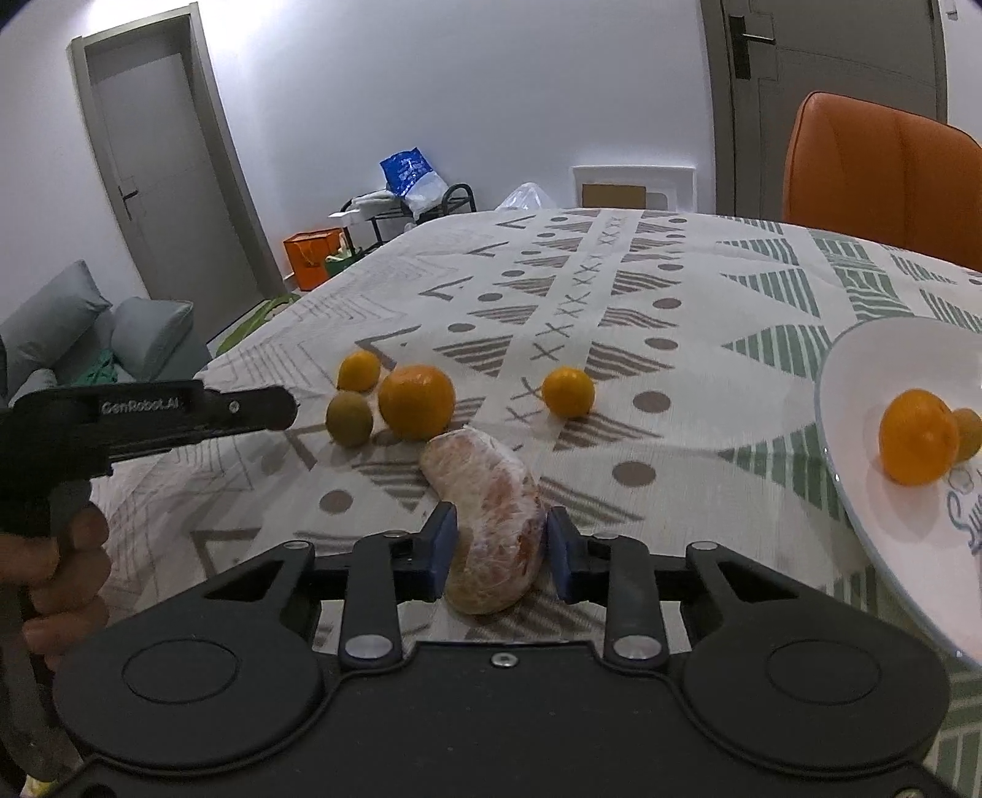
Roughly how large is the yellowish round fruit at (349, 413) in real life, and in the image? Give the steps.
Real size: about 2.9 cm
Edges: (349, 391), (349, 447)
Apparent size = 447 - 391 = 56 px
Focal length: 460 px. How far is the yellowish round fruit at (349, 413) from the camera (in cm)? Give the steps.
Distance = focal length * real size / apparent size = 460 * 2.9 / 56 = 23.8 cm
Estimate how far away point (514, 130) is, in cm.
154.5
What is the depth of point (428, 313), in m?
0.32
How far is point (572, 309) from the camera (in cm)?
29.1
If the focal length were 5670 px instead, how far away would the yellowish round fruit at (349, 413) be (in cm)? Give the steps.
Distance = focal length * real size / apparent size = 5670 * 2.9 / 56 = 293.6 cm
